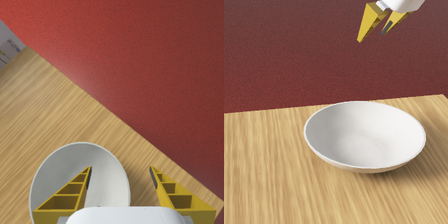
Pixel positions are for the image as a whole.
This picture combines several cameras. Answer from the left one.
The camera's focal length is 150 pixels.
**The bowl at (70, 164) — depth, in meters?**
0.313 meters

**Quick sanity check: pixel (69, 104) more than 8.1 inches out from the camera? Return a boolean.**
true

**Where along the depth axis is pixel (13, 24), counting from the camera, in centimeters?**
167.7 centimeters

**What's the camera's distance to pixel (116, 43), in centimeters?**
145.0 centimeters

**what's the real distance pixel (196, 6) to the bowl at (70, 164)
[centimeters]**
183.6 centimeters

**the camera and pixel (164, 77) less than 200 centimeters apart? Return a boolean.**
true

